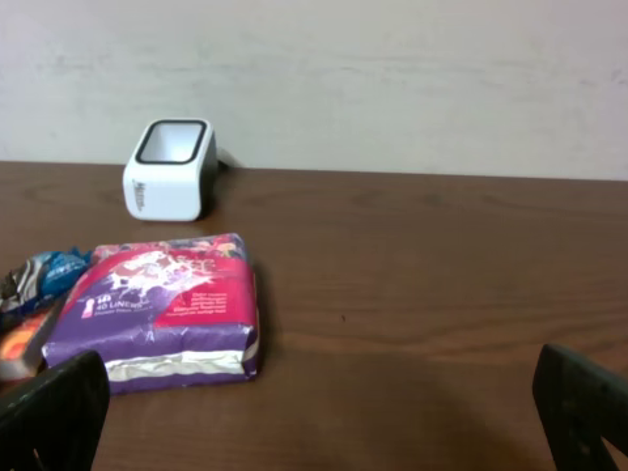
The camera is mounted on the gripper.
distance from camera to the spot at (517, 418), in cm?
=> 26.9 centimeters
How far does the spot at (395, 97) lie from the point of view of this shot, in cm?
=> 54.3 centimeters
Guess how far the spot at (322, 284) is from the lens. In cm, please.
=> 38.8 centimeters
i need the depth for the spot at (527, 436)
In cm, please.
=> 25.8 centimeters
